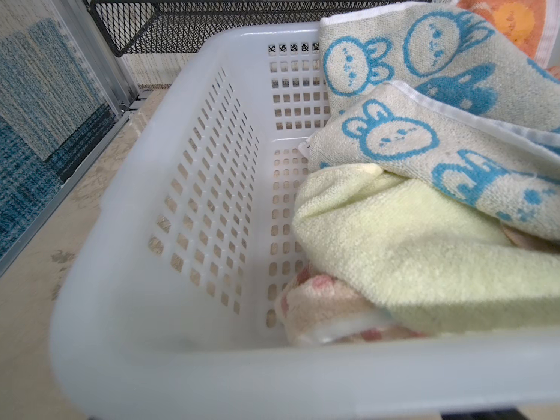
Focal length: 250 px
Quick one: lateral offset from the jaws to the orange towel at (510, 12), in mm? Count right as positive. 186
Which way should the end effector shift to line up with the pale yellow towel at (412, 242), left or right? right
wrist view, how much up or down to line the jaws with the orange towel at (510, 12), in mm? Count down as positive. -117
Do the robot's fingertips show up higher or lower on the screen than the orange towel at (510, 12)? lower
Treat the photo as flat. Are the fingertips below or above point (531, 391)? above
